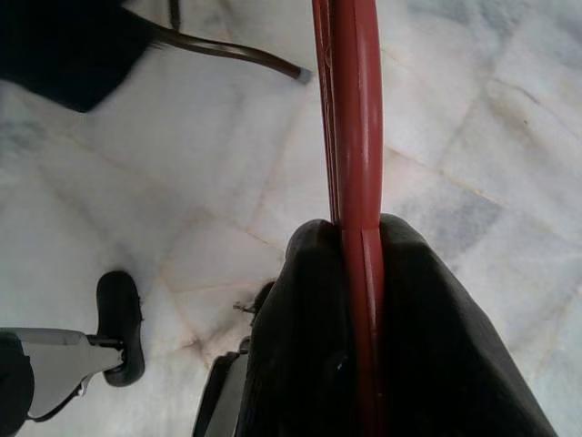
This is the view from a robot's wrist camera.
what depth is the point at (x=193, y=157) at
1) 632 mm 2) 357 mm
1
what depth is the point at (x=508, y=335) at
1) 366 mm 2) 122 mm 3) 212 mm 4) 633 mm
4
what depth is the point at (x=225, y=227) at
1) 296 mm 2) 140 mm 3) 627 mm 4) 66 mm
3
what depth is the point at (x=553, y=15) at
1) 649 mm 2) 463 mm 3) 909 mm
1
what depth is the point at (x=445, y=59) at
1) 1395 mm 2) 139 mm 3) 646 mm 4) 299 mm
3
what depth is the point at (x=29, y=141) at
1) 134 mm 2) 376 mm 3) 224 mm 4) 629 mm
4
